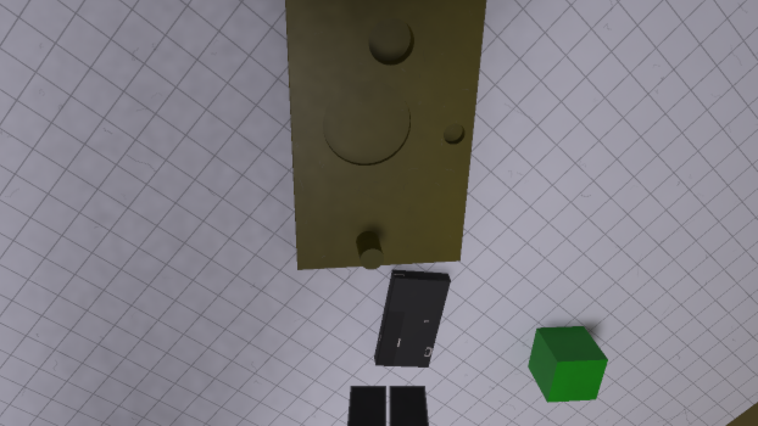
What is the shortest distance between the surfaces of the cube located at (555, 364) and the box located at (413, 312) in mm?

85 millimeters.

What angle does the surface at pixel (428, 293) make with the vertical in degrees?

90 deg.

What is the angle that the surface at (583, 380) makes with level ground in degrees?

0 deg.

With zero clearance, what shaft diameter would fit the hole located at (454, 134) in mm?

14 millimeters.

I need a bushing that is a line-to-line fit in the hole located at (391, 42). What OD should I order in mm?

27 millimeters.

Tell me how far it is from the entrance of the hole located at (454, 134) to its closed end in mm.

6 millimeters.

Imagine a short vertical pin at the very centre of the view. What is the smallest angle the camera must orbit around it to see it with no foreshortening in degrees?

62 deg.

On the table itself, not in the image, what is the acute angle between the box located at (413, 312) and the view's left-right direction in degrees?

80 deg.

